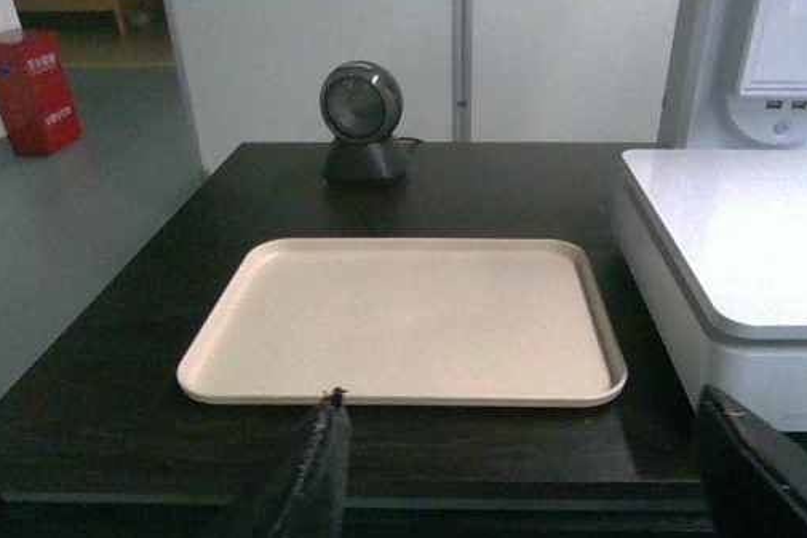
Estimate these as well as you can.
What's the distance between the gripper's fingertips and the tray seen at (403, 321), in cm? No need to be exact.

40cm

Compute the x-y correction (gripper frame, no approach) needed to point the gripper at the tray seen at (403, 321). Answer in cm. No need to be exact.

left: 5cm / down: 21cm

